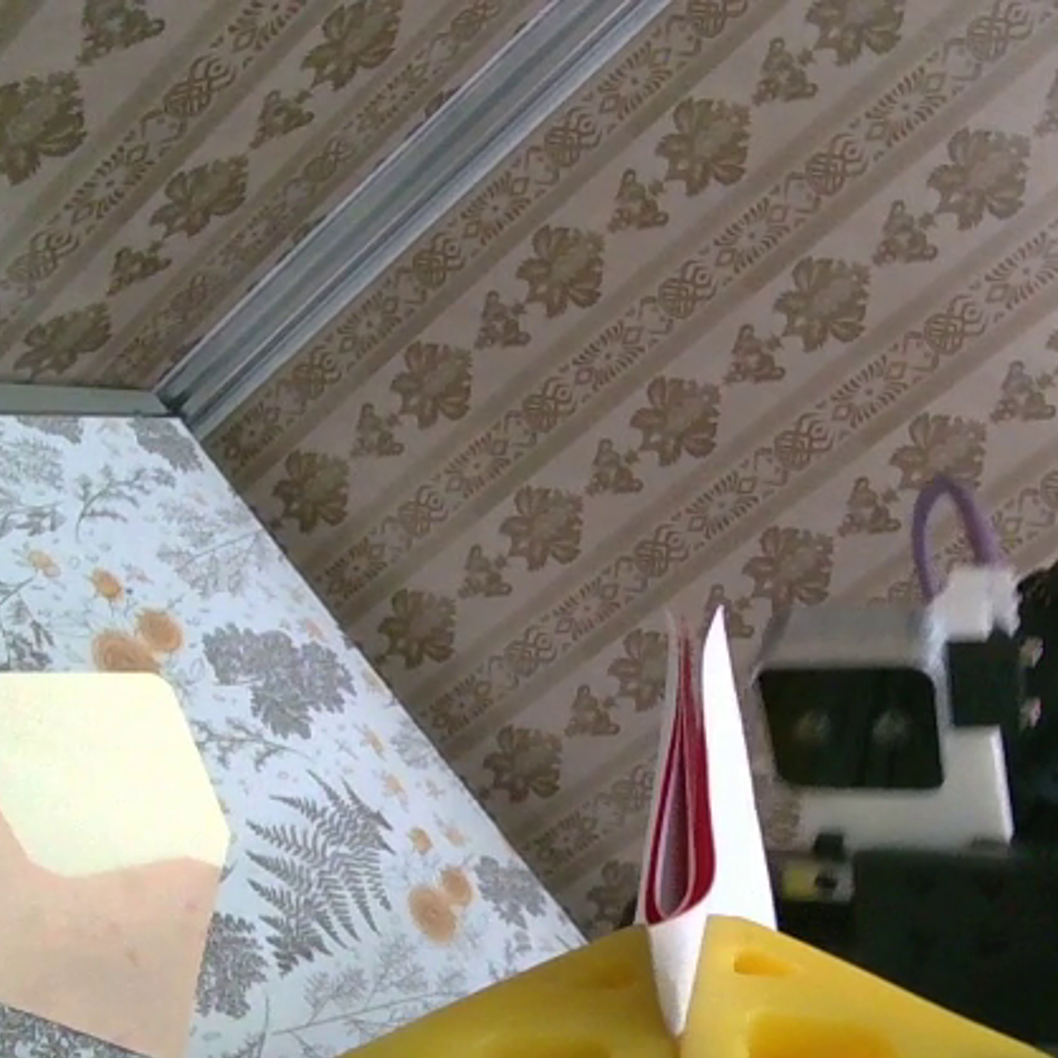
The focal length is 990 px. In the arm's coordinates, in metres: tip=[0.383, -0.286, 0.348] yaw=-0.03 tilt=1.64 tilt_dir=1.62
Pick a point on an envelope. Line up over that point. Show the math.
Envelope: at (34, 833)
Spot straight below the gripper: left of the image
Offset right in the image ≈ -0.054 m (as if seen from straight overhead; perspective puts the point's pixel right of the landing spot)
Offset up in the image ≈ 0.293 m
Image right, in the arm's axes = (cos(yaw), sin(yaw)) = (cos(-0.03), sin(-0.03)) = (1.000, -0.030)
Image up, in the arm's axes = (-sin(yaw), cos(yaw)) = (0.030, 1.000)
Move = offset right · image right + offset up · image up = -0.054 · (1.000, -0.030) + 0.293 · (0.030, 1.000) = (-0.045, 0.295) m
Target = tip + move = (0.383, -0.286) + (-0.045, 0.295) = (0.338, 0.009) m
Distance to move = √((-0.045)² + 0.295²) = 0.298 m
Lined up already (within 0.02 m)? 0.298 ≥ 0.02, so no
